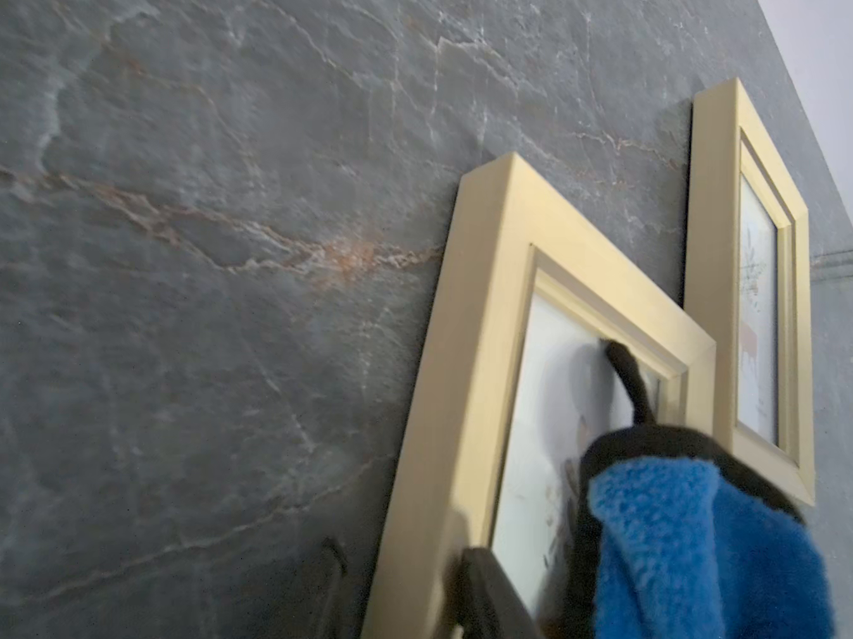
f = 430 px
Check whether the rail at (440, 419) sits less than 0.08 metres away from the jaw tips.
yes

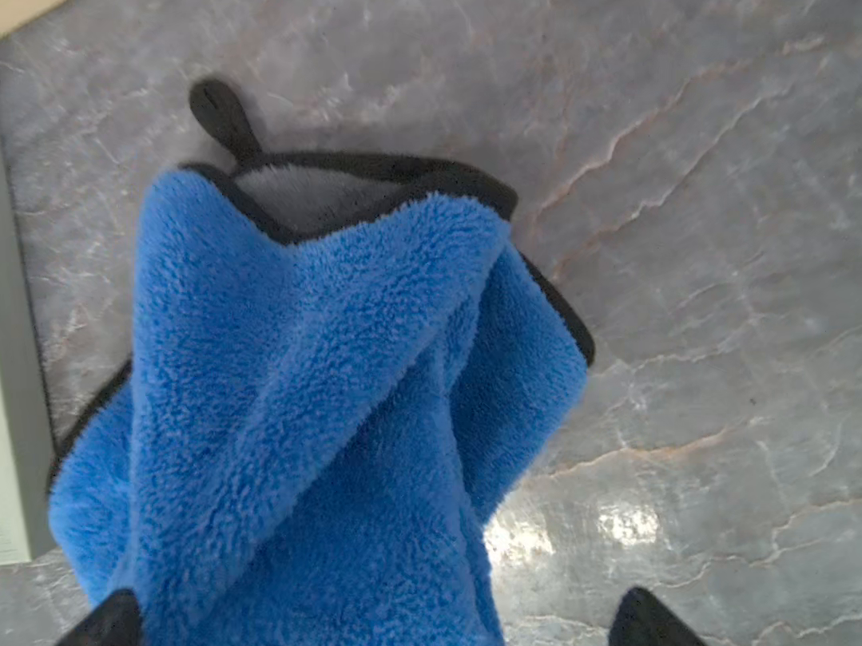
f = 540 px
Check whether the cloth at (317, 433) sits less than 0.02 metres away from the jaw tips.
no

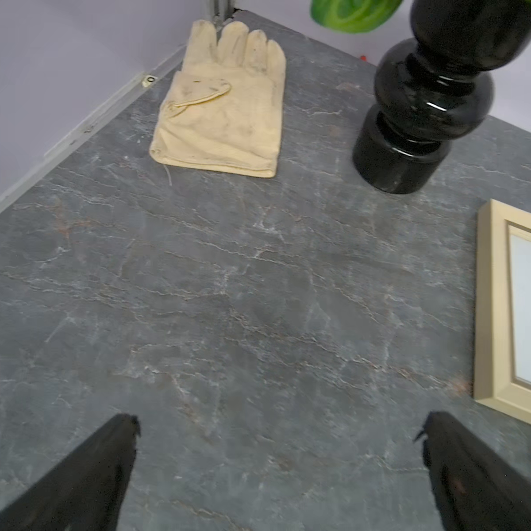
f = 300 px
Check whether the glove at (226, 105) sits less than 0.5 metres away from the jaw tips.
yes

